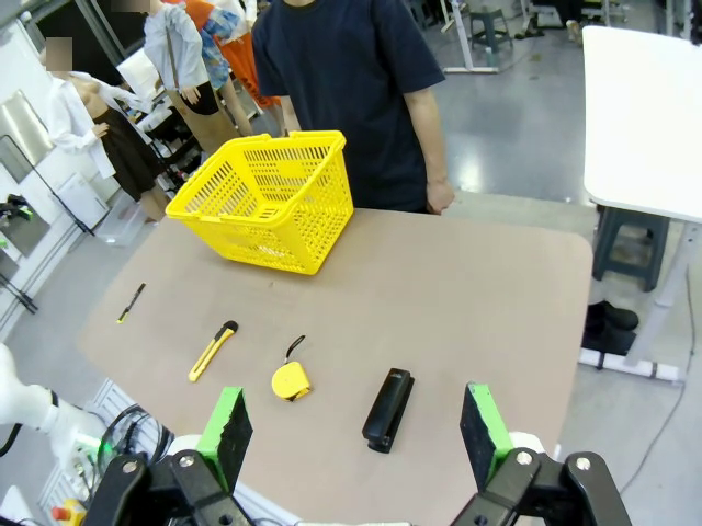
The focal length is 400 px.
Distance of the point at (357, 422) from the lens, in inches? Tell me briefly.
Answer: In camera coordinates, the point at (357, 422) has a depth of 22.2 inches.
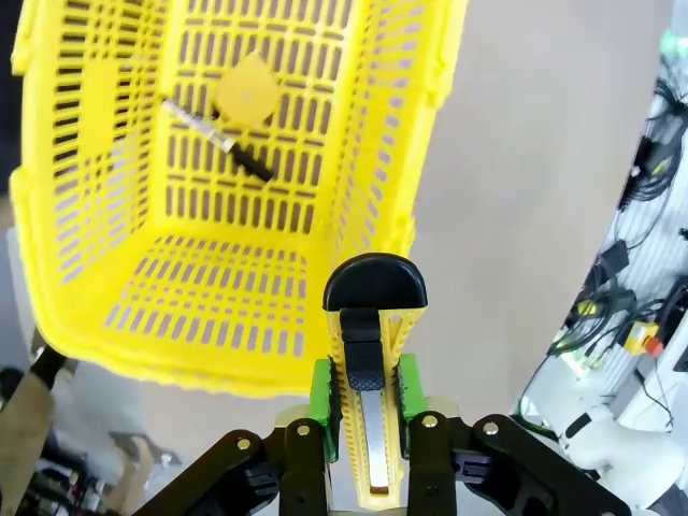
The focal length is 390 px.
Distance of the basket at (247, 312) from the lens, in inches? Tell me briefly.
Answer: In camera coordinates, the basket at (247, 312) has a depth of 12.6 inches.
